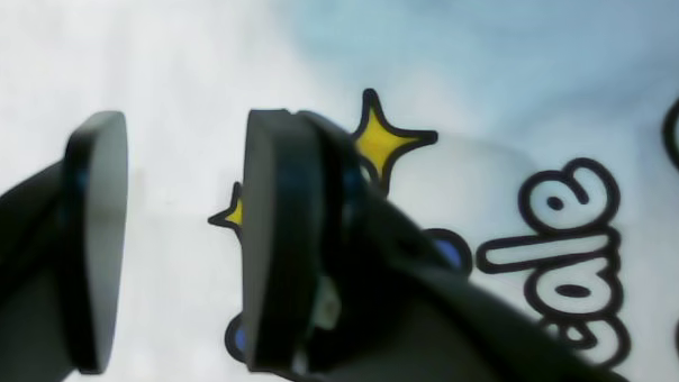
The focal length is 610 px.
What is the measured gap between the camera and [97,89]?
0.19 meters

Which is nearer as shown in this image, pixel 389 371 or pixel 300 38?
pixel 389 371

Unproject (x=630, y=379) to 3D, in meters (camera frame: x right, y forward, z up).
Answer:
(0.078, 0.189, -0.052)

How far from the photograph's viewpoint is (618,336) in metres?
0.19

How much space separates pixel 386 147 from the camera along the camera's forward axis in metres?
0.19

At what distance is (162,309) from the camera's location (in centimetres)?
19.7

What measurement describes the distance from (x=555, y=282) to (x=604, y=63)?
0.199 ft

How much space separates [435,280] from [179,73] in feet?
0.43

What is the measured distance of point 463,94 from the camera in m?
0.18

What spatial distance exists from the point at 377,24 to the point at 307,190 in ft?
0.35

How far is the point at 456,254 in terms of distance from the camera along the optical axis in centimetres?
18.8

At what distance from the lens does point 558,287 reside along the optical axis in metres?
0.19

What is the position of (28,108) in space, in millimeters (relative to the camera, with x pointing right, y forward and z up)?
(-104, 190, 28)

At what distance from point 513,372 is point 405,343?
0.02 metres

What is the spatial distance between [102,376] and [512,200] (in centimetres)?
14.3

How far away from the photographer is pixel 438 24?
18.2cm

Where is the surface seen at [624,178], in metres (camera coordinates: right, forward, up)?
(0.074, 0.182, 0.004)

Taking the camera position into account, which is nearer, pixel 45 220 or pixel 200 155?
pixel 45 220

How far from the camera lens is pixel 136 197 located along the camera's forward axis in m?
0.19

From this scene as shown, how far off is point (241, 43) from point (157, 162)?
0.05m

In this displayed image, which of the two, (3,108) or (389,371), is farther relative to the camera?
(3,108)
